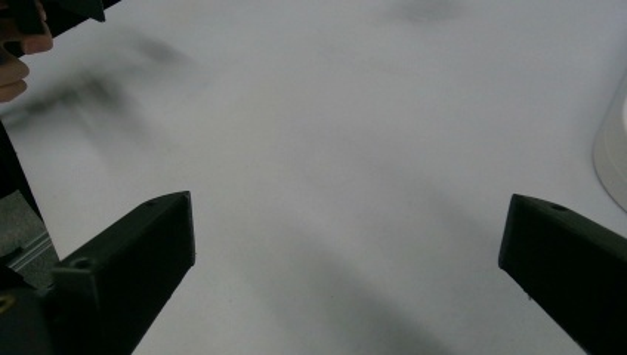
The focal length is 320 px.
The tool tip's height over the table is 6.6 centimeters.
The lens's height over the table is 16.1 centimeters.
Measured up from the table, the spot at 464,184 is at 0.0 centimeters.
